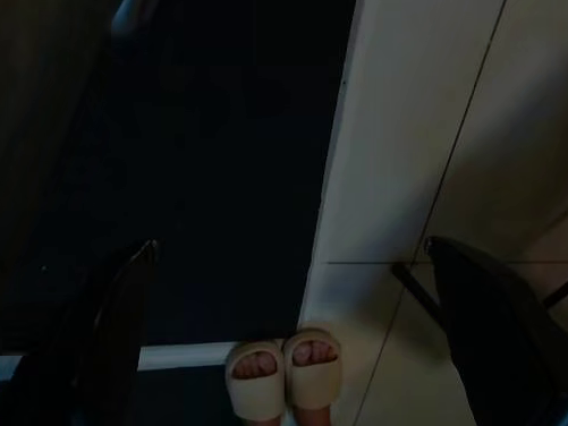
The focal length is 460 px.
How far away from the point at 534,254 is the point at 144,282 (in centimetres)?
87.4

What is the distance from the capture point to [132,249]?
0.315ft

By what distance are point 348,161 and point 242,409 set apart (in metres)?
0.399

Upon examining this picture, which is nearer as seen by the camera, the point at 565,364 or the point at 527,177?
the point at 565,364

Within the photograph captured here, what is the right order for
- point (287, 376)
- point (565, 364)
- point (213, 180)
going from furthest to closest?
point (287, 376) → point (213, 180) → point (565, 364)

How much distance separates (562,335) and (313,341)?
0.649 meters

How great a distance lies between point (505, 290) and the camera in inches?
3.46

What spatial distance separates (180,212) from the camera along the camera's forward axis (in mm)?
519

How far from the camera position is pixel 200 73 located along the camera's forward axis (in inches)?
17.44

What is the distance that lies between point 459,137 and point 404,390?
1.578 feet

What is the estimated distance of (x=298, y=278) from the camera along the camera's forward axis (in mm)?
652

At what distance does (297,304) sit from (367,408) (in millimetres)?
324

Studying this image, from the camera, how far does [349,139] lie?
0.560 meters

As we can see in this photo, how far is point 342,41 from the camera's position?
49.1cm

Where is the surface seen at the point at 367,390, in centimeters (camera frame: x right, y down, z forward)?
(14.7, 31.3, 84.1)

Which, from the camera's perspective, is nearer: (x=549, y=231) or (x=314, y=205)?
(x=314, y=205)

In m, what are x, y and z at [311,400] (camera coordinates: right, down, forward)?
(0.040, 0.285, 0.721)

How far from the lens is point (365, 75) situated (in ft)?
1.720

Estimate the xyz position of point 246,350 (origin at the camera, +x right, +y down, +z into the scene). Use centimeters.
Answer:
(-5.5, 20.0, 68.1)

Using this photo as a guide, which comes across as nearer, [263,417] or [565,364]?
[565,364]

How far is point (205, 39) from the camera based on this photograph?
428 millimetres

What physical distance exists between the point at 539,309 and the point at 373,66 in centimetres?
47.9

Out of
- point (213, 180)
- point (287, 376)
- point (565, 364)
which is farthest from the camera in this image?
point (287, 376)
